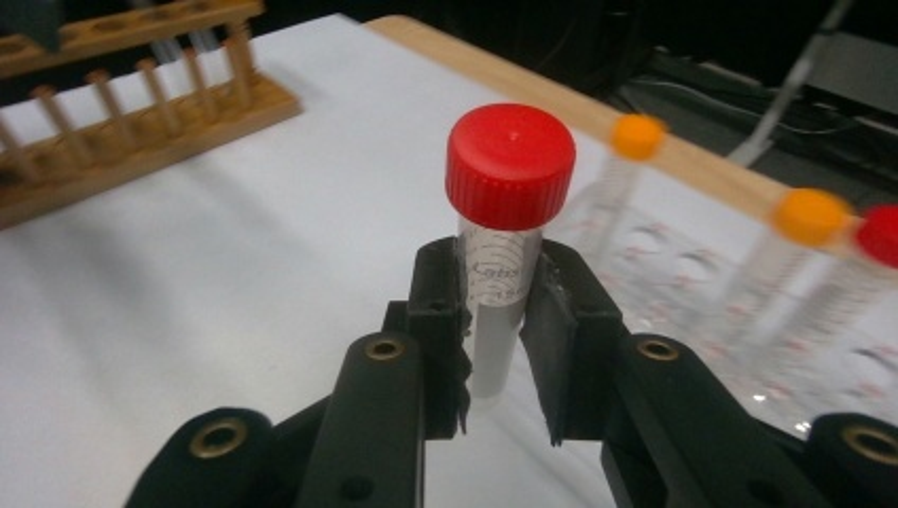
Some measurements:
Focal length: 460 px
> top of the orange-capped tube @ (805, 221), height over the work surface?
12.2 centimeters
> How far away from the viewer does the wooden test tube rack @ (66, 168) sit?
32.0 centimeters
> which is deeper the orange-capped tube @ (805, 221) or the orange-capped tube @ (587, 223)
the orange-capped tube @ (587, 223)
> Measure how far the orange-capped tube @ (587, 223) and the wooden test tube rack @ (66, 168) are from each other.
35.2 centimeters
